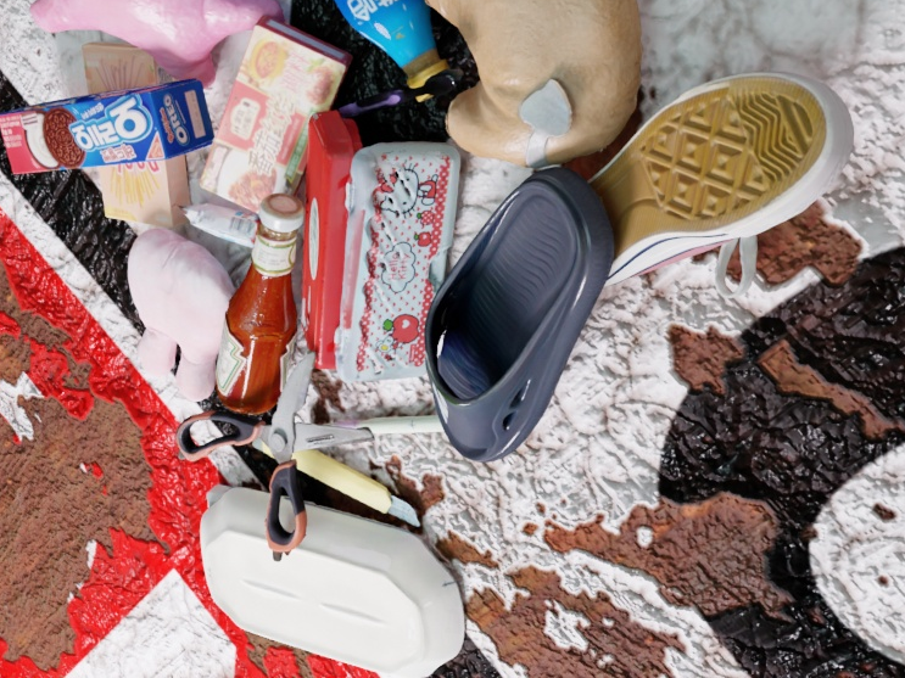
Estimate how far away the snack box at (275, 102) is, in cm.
86.5
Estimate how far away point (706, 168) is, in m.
0.632
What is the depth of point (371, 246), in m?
0.805
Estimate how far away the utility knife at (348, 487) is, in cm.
96.7
